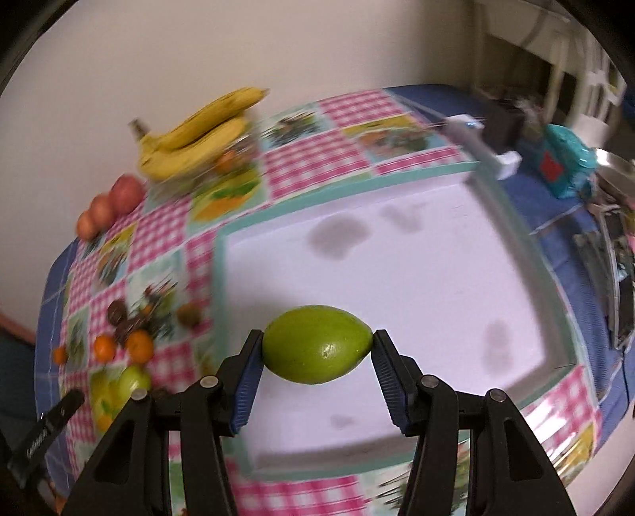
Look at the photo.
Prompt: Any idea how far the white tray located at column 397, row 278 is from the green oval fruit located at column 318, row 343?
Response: Around 12.6 centimeters.

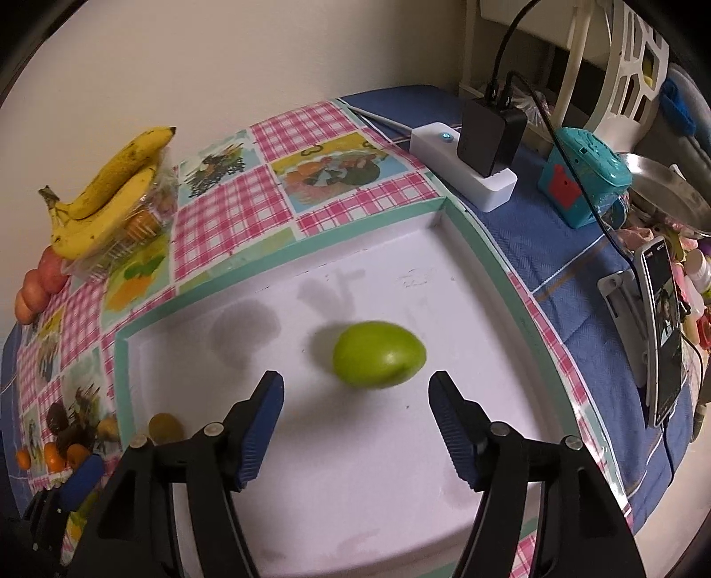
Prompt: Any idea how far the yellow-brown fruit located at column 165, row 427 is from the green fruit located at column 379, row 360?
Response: Around 15.2 centimeters.

